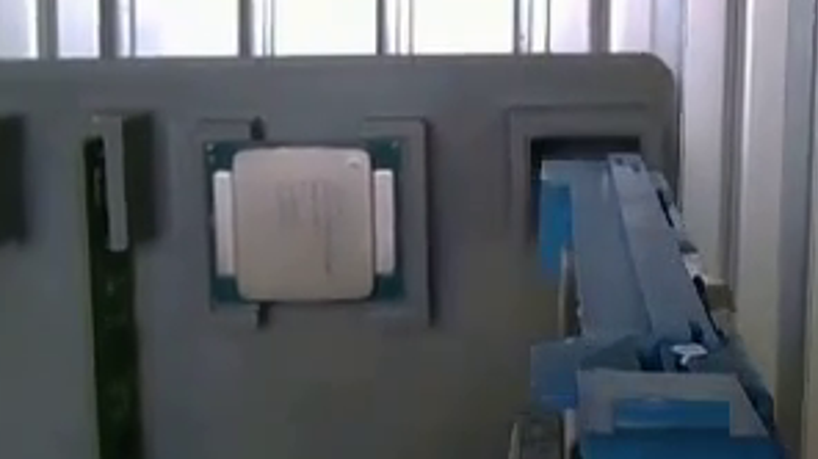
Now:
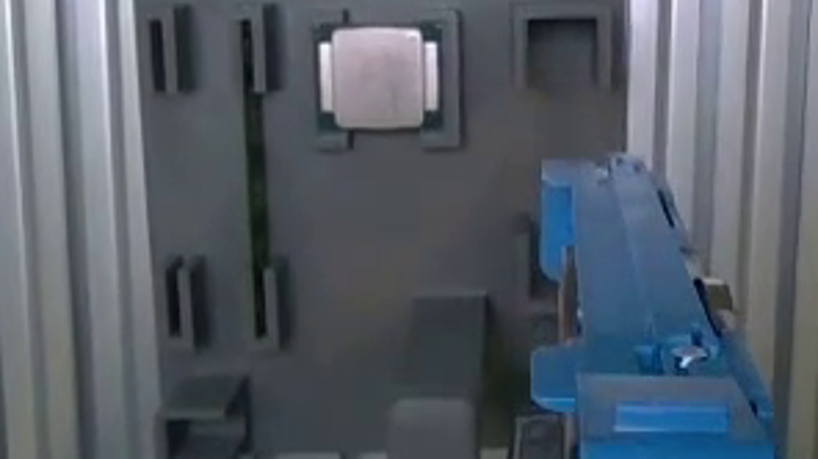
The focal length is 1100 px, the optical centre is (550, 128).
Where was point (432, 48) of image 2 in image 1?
[386, 179]
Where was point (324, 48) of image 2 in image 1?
[222, 179]
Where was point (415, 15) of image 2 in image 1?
[362, 128]
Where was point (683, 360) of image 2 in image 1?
on the gripper
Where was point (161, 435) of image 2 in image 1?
out of view
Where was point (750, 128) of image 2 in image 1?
out of view
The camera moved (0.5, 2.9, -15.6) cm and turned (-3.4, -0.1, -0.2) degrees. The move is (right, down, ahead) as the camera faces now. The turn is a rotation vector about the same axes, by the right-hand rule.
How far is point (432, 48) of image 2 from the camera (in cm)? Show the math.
In image 1: (386, 179)
Lens distortion: small
Corrected for the turn = (386, 179) rotated by (3.4, 0.1, 0.2) degrees = (388, 113)
Disparity in y = 113 − 48 = 65 px
Pixels from centre = 113 − 128 = -15 px
Depth = (focal length × move down − pixels from centre × move ahead) / disparity = (1100 × 2.9 − (-15) × (-15.6)) / 65 = (3190 − 234) / 65 = 2956 / 65 = 45.5 cm
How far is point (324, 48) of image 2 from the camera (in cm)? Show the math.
In image 1: (222, 179)
Lens distortion: small
Corrected for the turn = (222, 179) rotated by (3.4, 0.1, 0.2) degrees = (224, 113)
Disparity in x = 224 − 324 = -100 px
Pixels from centre = 224 − 550 = -326 px
Depth = (focal length × move right − pixels from centre × move ahead) / disparity = (1100 × 0.5 − (-326) × (-15.6)) / (-100) = (550 − 5085.6) / (-100) = -4535.6 / (-100) = 45.4 cm
